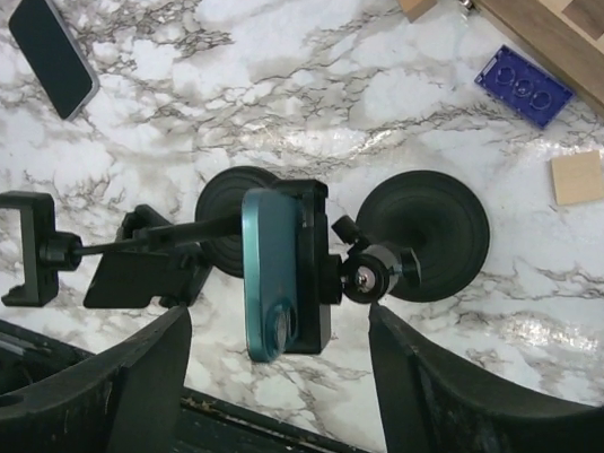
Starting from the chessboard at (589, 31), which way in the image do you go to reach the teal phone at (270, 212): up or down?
Down
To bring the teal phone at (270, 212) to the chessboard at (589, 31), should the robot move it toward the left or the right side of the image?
Right
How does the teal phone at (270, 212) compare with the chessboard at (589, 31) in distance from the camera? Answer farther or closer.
Closer
